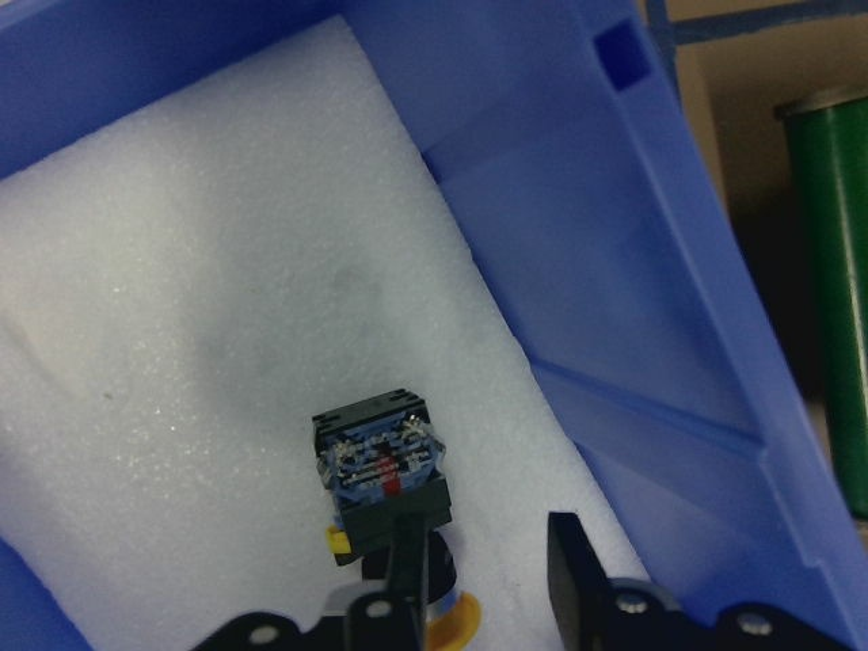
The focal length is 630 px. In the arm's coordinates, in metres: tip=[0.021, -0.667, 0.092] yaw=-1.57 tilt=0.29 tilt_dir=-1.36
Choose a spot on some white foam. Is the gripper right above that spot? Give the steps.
White foam: pixel (239, 263)
Going straight down, the gripper lands at: (449, 510)
Error right in the picture ≈ -0.060 m
Error up in the picture ≈ 0.077 m
Picture right, in the arm's axes = (cos(yaw), sin(yaw)) = (cos(-1.57), sin(-1.57)) = (0.001, -1.000)
Picture up, in the arm's axes = (-sin(yaw), cos(yaw)) = (1.000, 0.001)
Move = error right × picture right + error up × picture up = -0.060 × (0.001, -1.000) + 0.077 × (1.000, 0.001) = (0.077, 0.060) m
New position = tip + move = (0.021, -0.667) + (0.077, 0.060) = (0.098, -0.607) m
Length of the move = √(0.077² + 0.060²) = 0.098 m
Lined up (within 0.02 m)? 0.098 ≥ 0.02, so no
